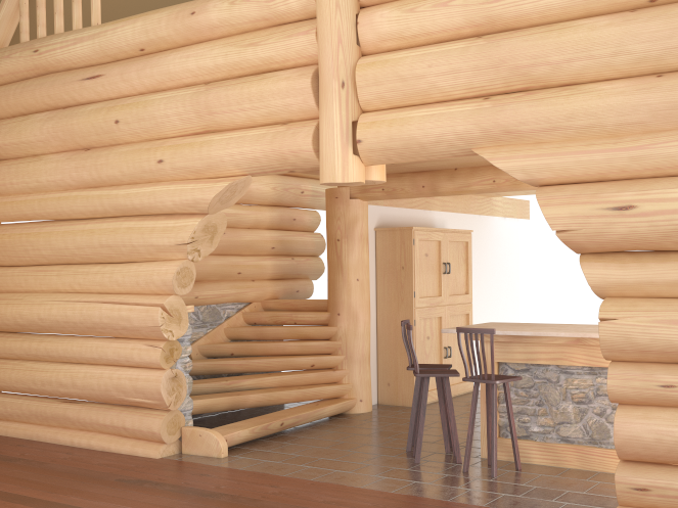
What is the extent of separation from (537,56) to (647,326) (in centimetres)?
212

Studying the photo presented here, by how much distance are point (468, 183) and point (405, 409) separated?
3.15m

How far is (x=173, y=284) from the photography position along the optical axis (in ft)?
29.3

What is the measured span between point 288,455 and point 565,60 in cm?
464

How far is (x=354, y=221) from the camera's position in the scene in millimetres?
11702

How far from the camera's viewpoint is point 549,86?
6909 mm

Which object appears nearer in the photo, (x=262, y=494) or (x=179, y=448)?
(x=262, y=494)

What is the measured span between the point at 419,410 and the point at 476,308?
642 cm

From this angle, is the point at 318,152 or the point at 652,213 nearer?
the point at 652,213

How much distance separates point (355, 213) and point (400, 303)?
1.42m

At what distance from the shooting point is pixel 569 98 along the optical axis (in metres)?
6.69

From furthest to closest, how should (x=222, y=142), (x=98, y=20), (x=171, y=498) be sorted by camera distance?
(x=98, y=20) → (x=222, y=142) → (x=171, y=498)

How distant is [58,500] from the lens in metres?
7.28

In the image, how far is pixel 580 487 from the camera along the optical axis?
7.64 meters

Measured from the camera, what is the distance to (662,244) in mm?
6352

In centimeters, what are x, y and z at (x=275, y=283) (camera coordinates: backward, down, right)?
(-1250, 41, -88)

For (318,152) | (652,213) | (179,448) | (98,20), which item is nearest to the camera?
(652,213)

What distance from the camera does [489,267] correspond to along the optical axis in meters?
15.6

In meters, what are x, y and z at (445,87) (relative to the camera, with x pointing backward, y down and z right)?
(-7.28, -1.32, 0.84)

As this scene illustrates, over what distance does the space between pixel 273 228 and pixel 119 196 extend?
3.62 metres

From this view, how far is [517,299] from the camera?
16587mm

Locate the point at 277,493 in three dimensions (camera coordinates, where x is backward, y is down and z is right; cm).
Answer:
(-748, 200, -51)
